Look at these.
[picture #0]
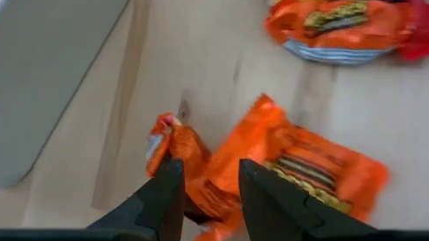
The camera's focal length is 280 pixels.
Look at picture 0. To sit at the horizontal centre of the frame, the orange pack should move left.
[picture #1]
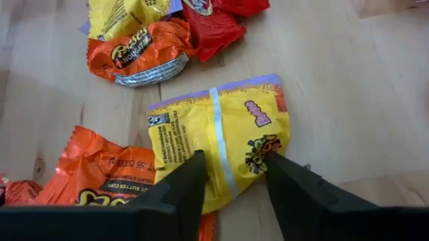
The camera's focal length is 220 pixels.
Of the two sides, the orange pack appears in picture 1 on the left.
